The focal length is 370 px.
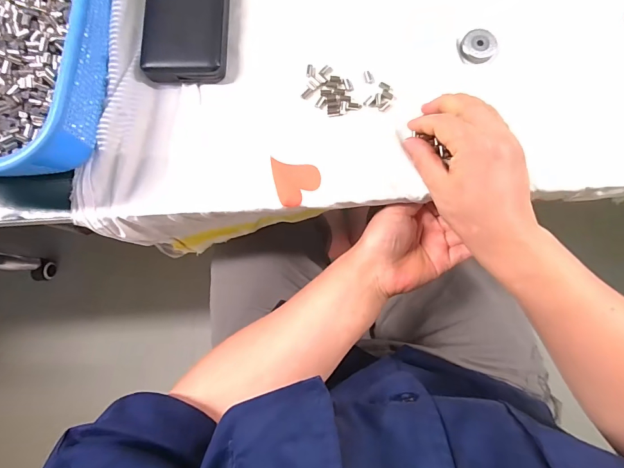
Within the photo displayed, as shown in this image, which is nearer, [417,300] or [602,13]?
[602,13]

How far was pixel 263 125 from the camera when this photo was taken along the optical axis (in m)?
0.32

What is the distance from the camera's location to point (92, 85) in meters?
0.30

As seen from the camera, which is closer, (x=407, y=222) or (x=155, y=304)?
(x=407, y=222)

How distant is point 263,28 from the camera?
0.34 m

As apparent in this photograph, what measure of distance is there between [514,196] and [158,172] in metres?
0.29

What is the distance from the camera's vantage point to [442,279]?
1.437ft

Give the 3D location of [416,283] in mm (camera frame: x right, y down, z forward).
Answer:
(92, 42, 329)

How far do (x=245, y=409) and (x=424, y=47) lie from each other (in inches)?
12.59

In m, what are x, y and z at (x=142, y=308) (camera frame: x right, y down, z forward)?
(-0.725, 0.311, 1.585)

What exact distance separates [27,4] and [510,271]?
0.46 meters

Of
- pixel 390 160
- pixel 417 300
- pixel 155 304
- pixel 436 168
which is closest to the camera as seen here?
pixel 436 168

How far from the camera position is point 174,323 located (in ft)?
5.46

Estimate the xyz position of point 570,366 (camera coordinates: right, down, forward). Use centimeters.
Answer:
(17.2, 8.7, 25.5)

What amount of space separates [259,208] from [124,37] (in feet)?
0.66

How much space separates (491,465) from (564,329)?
0.326 ft

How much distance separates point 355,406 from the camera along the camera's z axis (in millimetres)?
253

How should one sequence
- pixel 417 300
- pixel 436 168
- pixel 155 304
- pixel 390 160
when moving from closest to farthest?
pixel 436 168 < pixel 390 160 < pixel 417 300 < pixel 155 304

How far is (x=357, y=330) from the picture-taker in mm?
320

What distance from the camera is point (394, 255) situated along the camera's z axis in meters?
0.32

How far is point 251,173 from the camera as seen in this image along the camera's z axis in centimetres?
31.8

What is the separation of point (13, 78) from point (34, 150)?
0.363ft

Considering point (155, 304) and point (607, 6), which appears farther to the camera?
point (155, 304)
